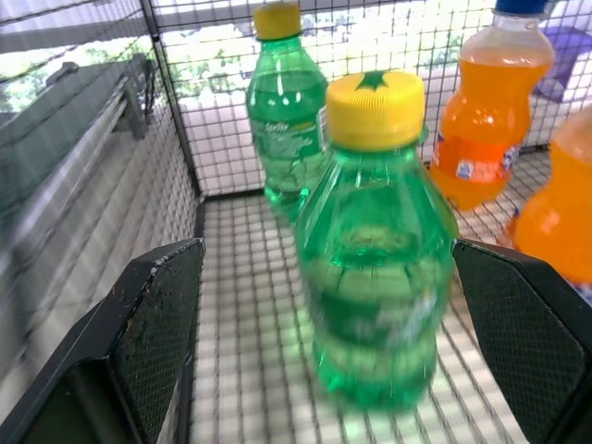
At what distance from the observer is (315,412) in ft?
0.676

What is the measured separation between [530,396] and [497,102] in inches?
8.56

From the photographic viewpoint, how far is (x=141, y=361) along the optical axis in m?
0.064

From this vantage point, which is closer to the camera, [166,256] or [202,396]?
[166,256]

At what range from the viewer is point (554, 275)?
0.069m

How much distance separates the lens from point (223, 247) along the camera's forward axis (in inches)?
12.97

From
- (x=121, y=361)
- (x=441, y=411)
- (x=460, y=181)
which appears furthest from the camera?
(x=460, y=181)

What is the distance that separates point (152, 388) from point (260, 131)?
0.758 feet

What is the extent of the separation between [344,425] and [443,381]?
0.203ft

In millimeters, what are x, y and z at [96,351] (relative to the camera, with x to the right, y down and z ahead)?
(-31, 20, 57)

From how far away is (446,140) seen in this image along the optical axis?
26.3cm

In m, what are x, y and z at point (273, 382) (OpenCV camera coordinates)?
(-0.014, 0.099, 0.226)

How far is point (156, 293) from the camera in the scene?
0.233 feet

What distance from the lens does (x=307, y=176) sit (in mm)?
299

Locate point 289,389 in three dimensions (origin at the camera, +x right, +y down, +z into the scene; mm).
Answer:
(-4, 101, 220)

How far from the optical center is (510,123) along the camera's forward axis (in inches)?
9.24

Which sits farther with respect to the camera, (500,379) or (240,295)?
(240,295)

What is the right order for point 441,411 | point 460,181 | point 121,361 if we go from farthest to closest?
point 460,181 → point 441,411 → point 121,361

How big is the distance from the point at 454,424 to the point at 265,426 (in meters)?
0.102

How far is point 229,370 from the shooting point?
0.235 metres

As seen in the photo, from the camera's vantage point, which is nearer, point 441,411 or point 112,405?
point 112,405
